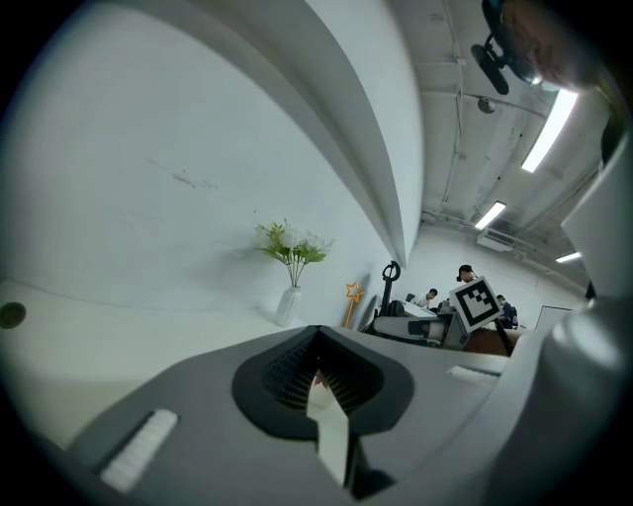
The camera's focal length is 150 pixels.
Find out if pixel <235, 184> is farther than 7 inches from the camera
Write 1 for yes and 0 for no.
1
Pixel <419, 231> is how far from the camera (inches)? Reply in plain English.
The z-distance from the camera to pixel <419, 231> is 152.7 inches.
How far off is pixel <203, 229> from whoever took this picture (inches)? Reply in plain English.
From the viewpoint of this photo, pixel <203, 229> is 10.9 inches away.
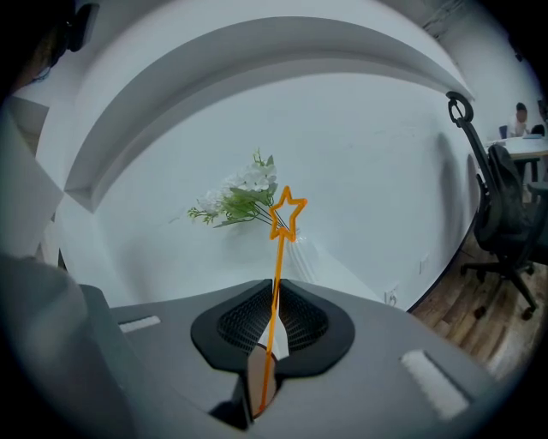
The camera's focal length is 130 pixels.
Find out if pixel <267, 201> is farther than 15 inches from the camera
Write 1 for yes and 0 for no.
0
Pixel <265, 148> is how far from the camera (inches)? Reply in plain English.
The z-distance from the camera to pixel <265, 148> is 13.4 inches.
How far off is pixel <169, 261> from whoever took this picture (inches)? Reply in plain English.
From the viewpoint of this photo, pixel <169, 261> is 14.6 inches away.
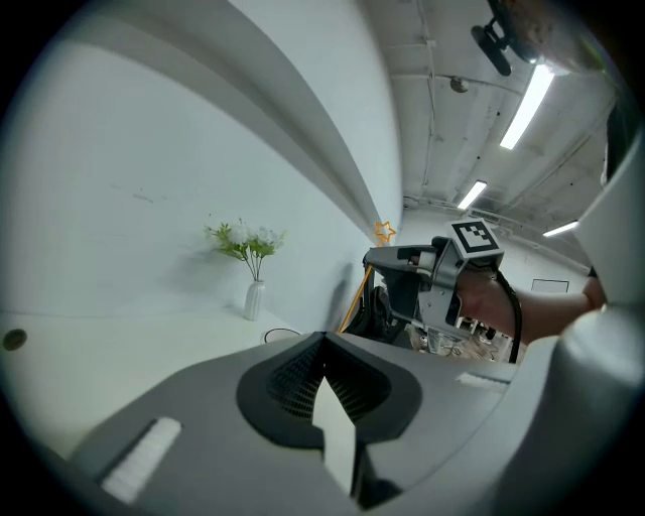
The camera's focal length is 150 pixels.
Find out if pixel <461, 224> is farther than 3 inches from the camera
Write 1 for yes and 0 for no.
1
Pixel <279, 154> is how far from the camera (inches)? Reply in plain English.
The z-distance from the camera to pixel <279, 154> is 19.3 inches.
How far off is pixel <219, 240> from whoever took this picture (inches)? Reply in plain English.
From the viewpoint of this photo, pixel <219, 240> is 11.9 inches away.
